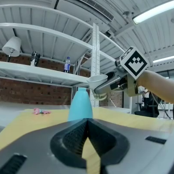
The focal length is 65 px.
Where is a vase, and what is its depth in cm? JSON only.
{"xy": [80, 104], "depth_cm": 17.9}
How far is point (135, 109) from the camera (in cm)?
173.5
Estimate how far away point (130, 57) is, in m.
0.147
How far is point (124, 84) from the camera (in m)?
0.206
